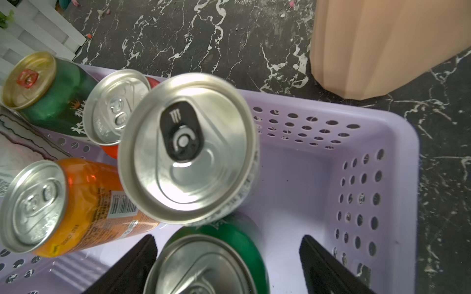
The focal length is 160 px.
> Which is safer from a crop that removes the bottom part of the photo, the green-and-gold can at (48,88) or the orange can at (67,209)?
The green-and-gold can.
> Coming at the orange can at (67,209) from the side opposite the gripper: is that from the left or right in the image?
Left.
